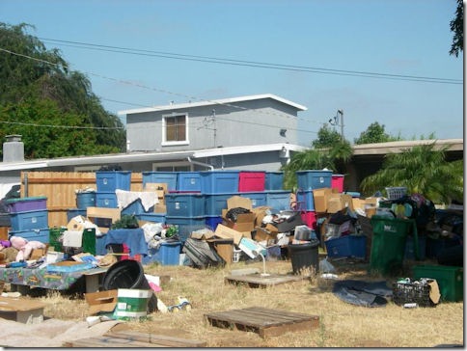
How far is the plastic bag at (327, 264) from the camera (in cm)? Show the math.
Endpoints: (319, 269), (336, 269)
Real size ≈ 30.4 cm
Apparent size = 336 − 319 = 17 px
Focal length ≈ 640 px
Depth = focal length × real size / apparent size = 640 × 30.4 / 17 = 1144.5 cm
